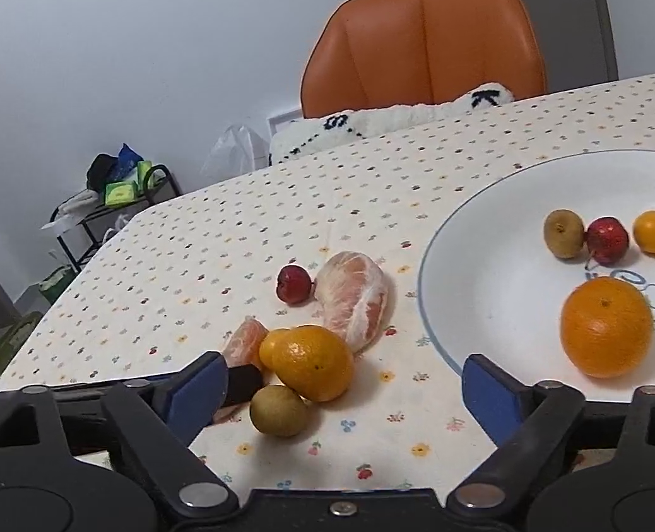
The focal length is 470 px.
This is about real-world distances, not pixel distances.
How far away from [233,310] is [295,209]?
14.1 cm

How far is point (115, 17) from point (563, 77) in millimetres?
1792

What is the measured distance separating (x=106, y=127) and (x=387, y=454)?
6.804 feet

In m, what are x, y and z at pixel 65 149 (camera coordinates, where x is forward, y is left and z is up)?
(1.951, 1.254, 0.539)

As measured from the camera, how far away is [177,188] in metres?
1.98

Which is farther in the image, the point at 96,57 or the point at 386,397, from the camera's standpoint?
the point at 96,57

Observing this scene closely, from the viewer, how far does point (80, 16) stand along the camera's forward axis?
1.58 metres

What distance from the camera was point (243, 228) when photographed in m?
0.44

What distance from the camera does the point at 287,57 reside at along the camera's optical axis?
1.64 m

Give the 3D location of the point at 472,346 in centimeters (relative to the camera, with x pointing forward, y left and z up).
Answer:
(19.8, -6.3, -3.6)

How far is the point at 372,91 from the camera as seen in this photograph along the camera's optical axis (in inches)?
33.27

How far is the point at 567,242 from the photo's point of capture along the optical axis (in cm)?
23.1

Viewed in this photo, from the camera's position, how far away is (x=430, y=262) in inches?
9.20

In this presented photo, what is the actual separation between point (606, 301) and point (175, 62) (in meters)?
1.87

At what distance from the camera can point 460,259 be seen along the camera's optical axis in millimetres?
243

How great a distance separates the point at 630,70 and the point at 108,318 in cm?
174.8

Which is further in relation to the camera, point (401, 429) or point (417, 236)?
point (417, 236)

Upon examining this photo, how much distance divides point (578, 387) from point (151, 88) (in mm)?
1948

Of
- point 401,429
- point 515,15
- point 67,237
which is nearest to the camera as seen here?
point 401,429

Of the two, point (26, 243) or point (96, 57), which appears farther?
point (26, 243)

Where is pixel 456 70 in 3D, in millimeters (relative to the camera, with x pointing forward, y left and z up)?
(741, -221, 336)

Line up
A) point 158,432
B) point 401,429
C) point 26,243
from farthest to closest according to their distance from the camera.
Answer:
point 26,243
point 401,429
point 158,432

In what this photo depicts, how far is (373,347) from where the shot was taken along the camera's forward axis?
0.25m
